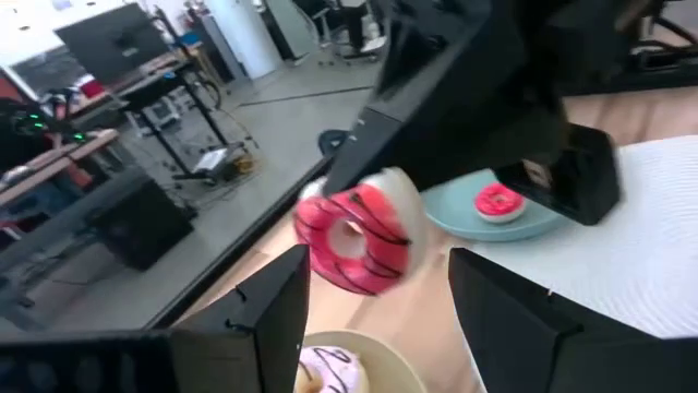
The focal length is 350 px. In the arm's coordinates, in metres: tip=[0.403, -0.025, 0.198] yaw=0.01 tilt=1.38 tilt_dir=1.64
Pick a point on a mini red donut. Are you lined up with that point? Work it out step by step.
Mini red donut: pixel (354, 234)
Where the gripper would land if lowered straight down: (385, 262)
Error right in the picture ≈ -0.009 m
Error up in the picture ≈ 0.015 m
Picture right, in the arm's axes = (cos(yaw), sin(yaw)) = (cos(0.01), sin(0.01)) = (1.000, 0.010)
Picture up, in the arm's axes = (-sin(yaw), cos(yaw)) = (-0.010, 1.000)
Move = error right × picture right + error up × picture up = -0.009 × (1.000, 0.010) + 0.015 × (-0.010, 1.000) = (-0.009, 0.015) m
New position = tip + move = (0.403, -0.025) + (-0.009, 0.015) = (0.394, -0.010) m
Distance to move = √((-0.009)² + 0.015²) = 0.017 m
Lined up (within 0.02 m)? 0.017 < 0.02, so yes
